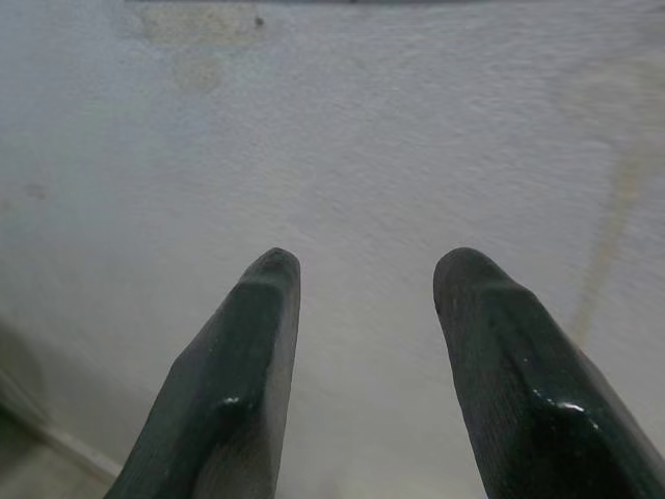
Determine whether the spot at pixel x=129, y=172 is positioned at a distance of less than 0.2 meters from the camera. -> No.
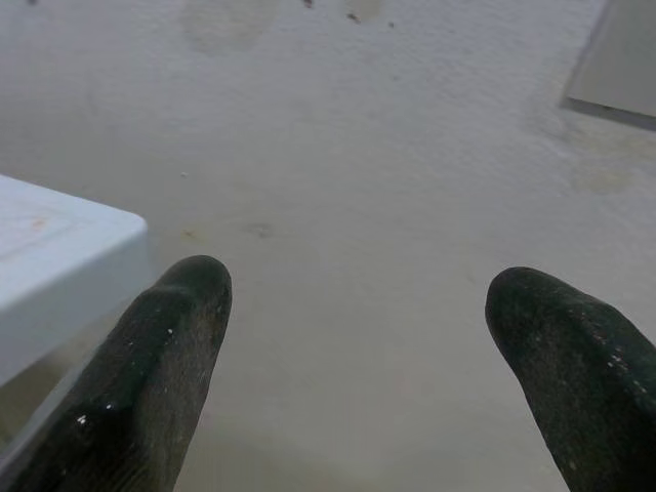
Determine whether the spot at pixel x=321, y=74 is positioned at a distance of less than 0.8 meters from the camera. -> Yes.
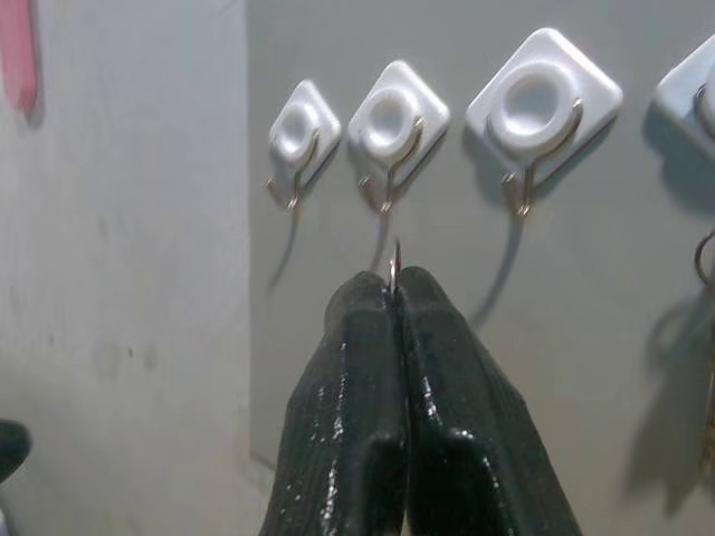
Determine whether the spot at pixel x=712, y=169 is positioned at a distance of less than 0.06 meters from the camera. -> No.
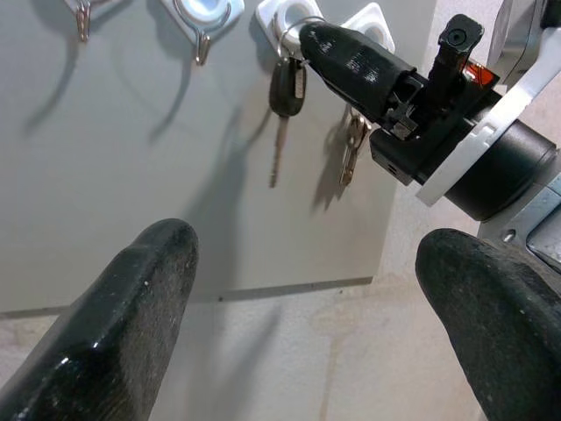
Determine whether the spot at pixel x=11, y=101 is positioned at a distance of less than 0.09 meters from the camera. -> No.
